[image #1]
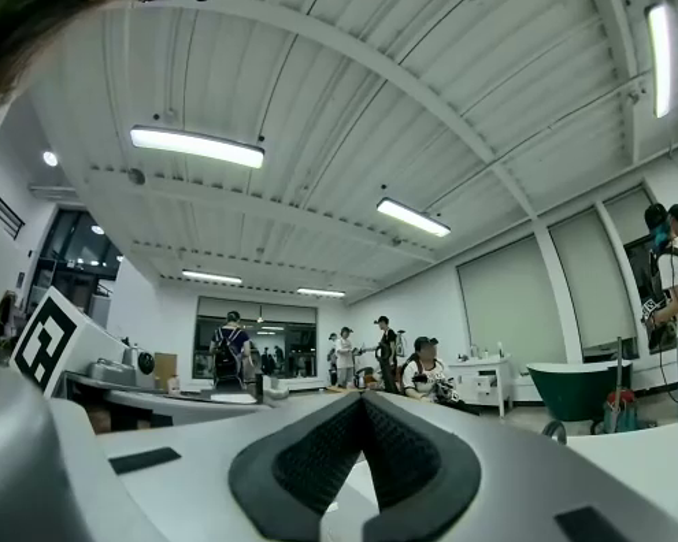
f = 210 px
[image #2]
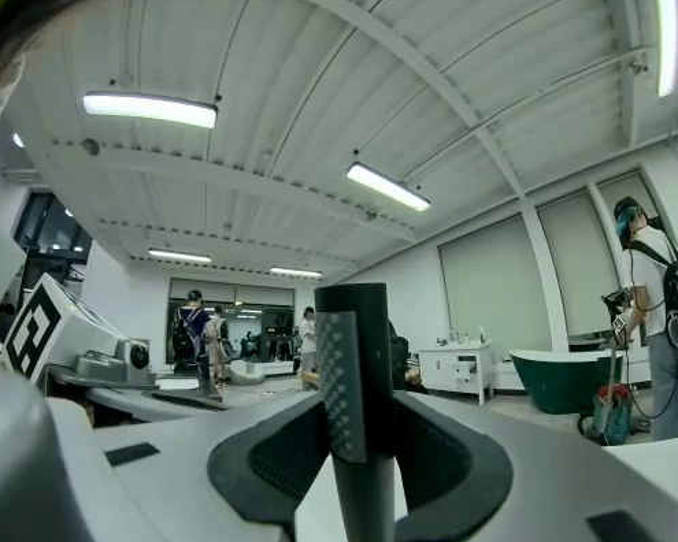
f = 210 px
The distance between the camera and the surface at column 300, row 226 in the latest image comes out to 11.7 ft.
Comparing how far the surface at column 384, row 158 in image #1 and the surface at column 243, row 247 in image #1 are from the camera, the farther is the surface at column 243, row 247 in image #1.
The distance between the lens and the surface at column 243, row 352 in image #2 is 16.0 ft.
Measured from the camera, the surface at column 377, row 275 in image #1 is 16.5 ft away.
